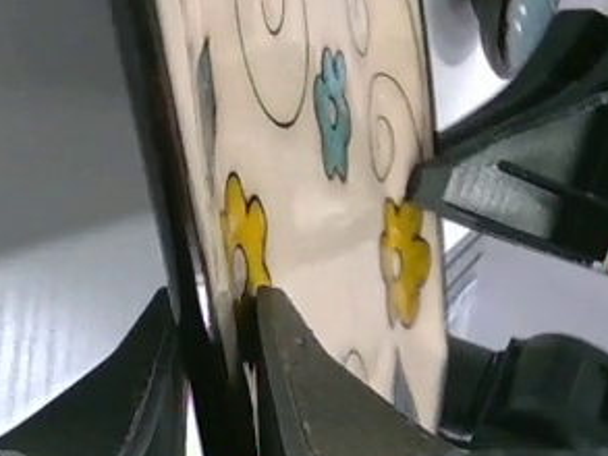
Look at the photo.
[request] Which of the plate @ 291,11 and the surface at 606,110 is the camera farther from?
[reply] the surface at 606,110
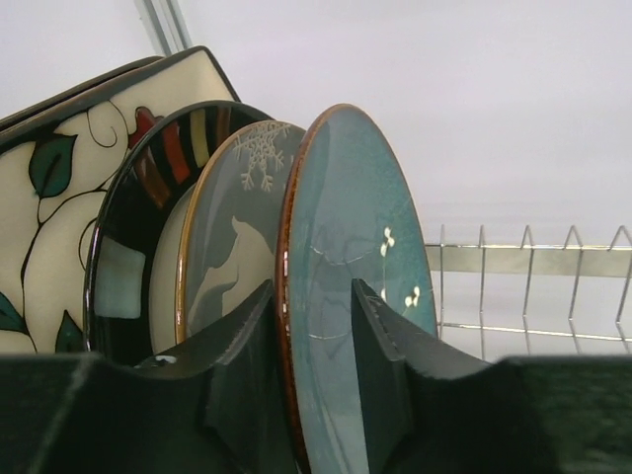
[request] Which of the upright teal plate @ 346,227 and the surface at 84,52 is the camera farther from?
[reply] the surface at 84,52
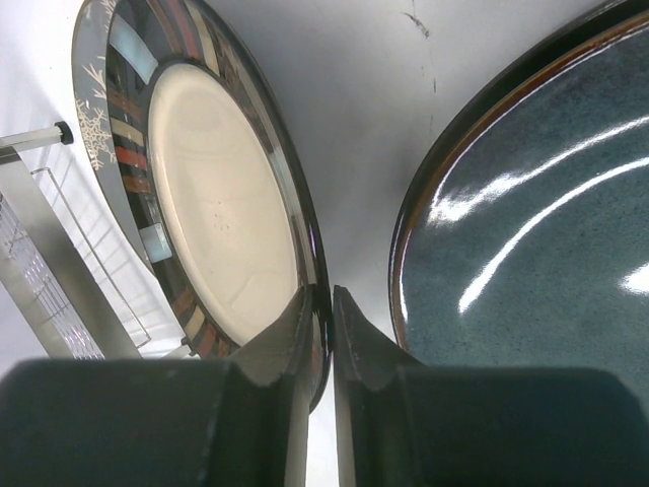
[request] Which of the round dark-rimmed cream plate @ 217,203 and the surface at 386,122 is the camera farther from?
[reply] the round dark-rimmed cream plate @ 217,203
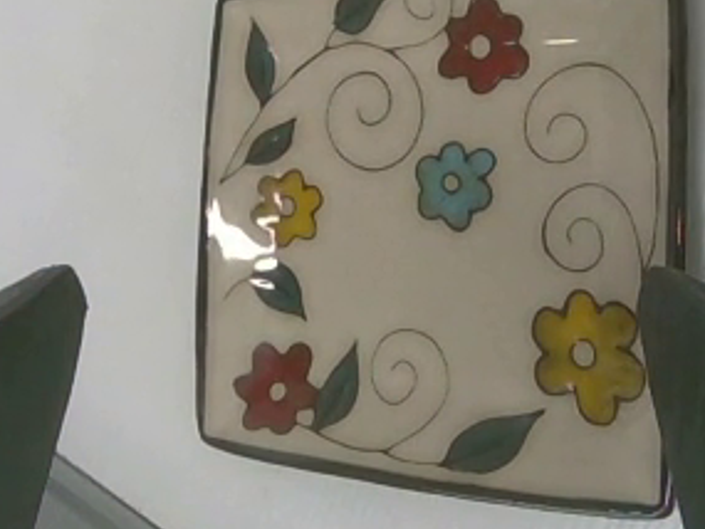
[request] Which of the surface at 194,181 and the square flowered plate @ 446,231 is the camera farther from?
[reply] the surface at 194,181
